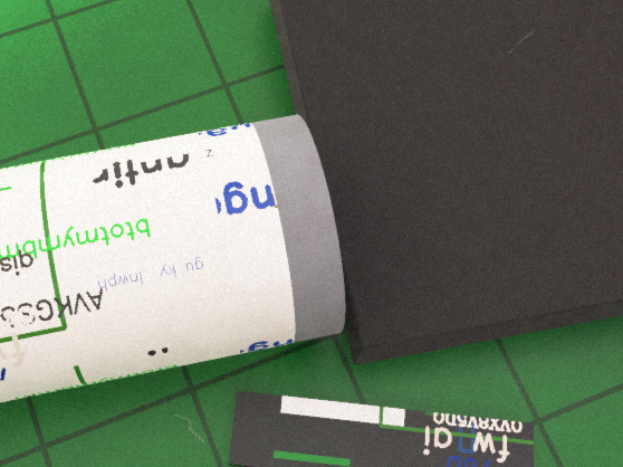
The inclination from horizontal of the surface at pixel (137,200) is 6 deg.
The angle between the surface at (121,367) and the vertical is 11 deg.
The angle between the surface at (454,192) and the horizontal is 0 deg.
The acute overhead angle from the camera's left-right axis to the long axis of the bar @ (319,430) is 5 deg.
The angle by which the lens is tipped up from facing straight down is 21 deg.
